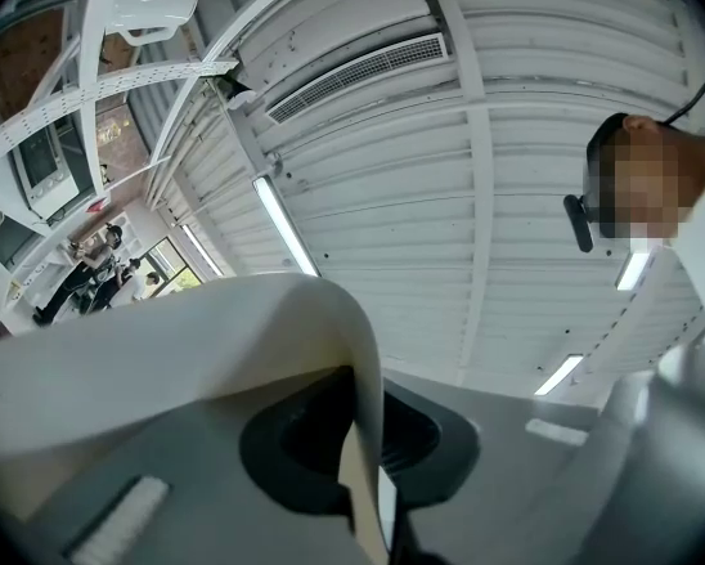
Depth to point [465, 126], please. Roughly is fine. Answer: 99cm or so.
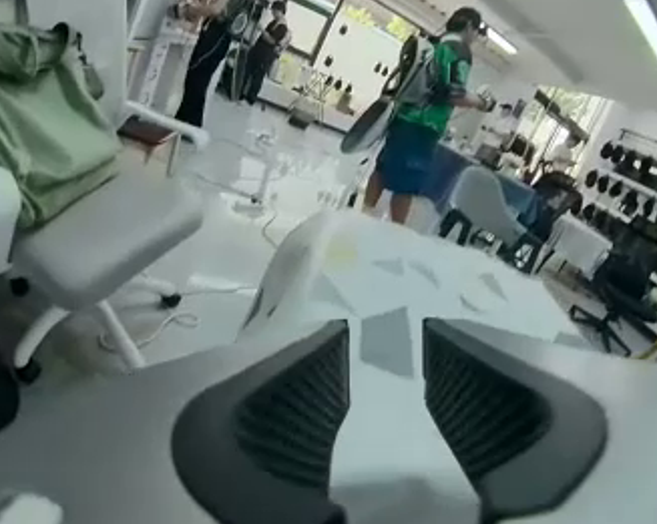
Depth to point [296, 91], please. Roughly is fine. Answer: 450cm or so.
